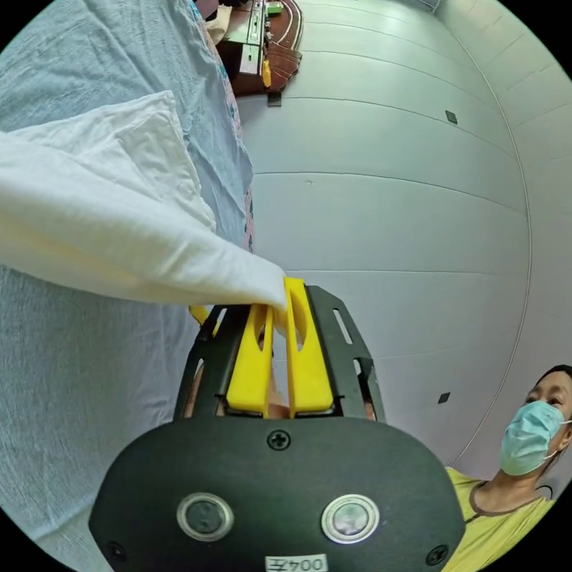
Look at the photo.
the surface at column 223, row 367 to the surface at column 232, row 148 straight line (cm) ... 95.2
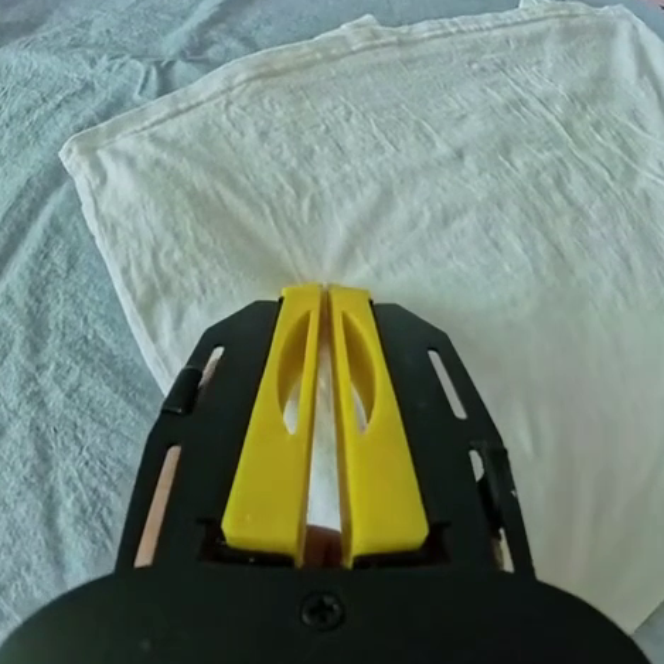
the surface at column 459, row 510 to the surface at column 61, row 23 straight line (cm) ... 58.0
